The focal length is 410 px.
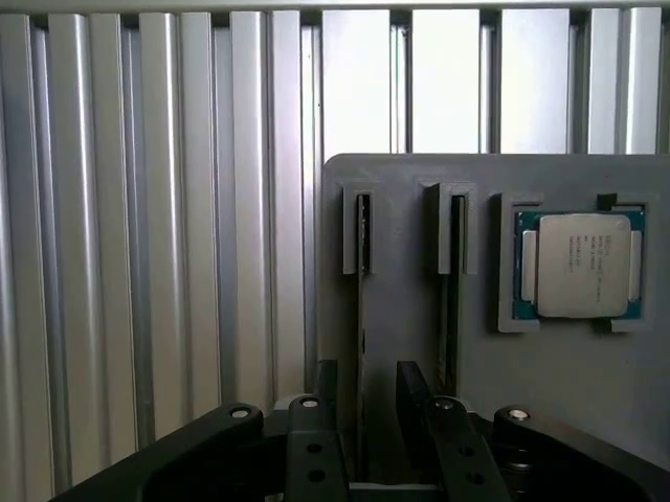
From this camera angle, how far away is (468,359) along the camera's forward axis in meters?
0.181

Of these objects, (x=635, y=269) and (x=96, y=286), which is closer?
(x=635, y=269)

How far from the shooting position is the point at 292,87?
0.606 ft

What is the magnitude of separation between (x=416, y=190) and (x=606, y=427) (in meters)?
0.137

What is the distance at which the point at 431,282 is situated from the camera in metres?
0.180

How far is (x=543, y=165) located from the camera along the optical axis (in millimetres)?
178

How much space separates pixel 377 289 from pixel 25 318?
0.163m

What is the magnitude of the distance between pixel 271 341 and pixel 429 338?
0.235 feet

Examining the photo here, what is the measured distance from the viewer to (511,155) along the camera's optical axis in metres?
0.178

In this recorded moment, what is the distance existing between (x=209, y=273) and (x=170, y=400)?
6.2 cm

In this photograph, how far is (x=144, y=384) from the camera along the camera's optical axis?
0.630 feet

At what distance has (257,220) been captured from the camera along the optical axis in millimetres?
187

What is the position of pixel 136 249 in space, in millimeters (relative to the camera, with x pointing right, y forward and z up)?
(-91, 190, 3)

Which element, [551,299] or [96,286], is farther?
[96,286]

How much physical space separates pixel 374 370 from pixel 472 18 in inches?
6.42

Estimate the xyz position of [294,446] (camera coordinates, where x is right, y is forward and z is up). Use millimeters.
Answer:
(-8, 87, -40)

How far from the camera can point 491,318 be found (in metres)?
0.180

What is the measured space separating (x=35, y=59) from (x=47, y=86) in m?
0.013

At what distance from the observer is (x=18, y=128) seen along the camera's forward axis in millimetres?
185

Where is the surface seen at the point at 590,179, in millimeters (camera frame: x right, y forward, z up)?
(112, 178, 33)
